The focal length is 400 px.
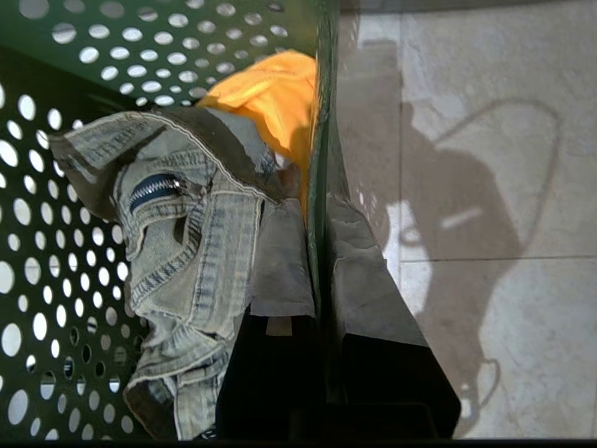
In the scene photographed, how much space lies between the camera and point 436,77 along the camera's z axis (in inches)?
25.59

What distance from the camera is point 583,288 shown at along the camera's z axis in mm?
701

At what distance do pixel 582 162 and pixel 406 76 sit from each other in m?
0.319

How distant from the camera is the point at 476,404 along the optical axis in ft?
2.469

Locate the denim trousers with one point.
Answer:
(190, 262)

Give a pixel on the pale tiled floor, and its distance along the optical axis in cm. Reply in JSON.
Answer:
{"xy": [501, 187], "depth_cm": 67.5}

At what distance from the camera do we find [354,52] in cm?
65.2

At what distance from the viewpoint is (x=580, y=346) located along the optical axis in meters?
0.721

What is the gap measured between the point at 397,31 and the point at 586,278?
0.528 metres

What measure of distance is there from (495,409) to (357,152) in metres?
0.547

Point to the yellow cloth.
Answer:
(272, 94)

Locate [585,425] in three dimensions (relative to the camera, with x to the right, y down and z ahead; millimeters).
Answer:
(532, 374, 749)

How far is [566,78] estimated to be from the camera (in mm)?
637

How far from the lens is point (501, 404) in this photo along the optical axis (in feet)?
2.459

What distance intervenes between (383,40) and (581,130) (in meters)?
0.350

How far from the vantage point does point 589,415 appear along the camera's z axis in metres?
0.745

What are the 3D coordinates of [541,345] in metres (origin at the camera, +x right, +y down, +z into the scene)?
(0.436, 0.219, 0.724)
